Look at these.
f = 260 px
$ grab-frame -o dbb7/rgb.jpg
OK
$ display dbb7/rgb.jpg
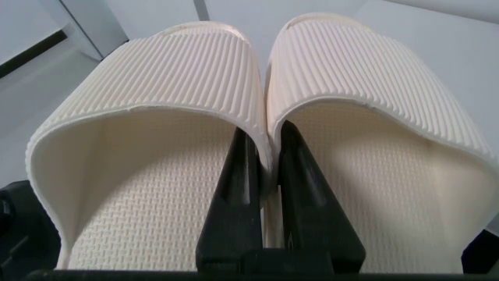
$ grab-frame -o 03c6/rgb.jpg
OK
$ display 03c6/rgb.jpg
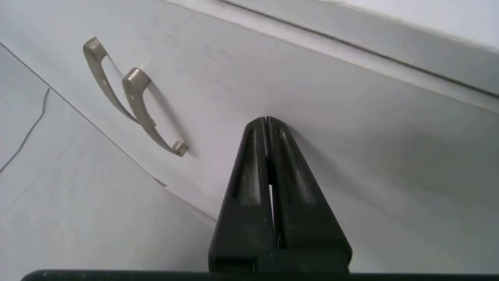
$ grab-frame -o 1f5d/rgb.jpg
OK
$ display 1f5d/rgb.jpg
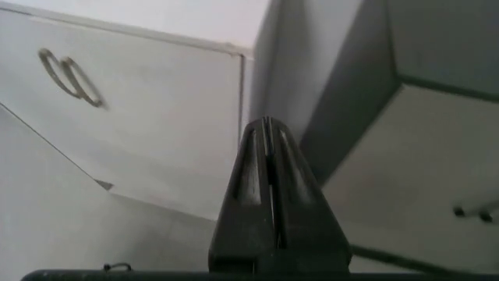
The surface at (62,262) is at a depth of 32.2 inches.
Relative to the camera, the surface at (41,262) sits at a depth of 32.0 inches.
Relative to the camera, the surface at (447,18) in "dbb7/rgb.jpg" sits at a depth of 14.2 inches.
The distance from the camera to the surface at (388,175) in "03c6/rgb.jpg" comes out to 5.1 inches.
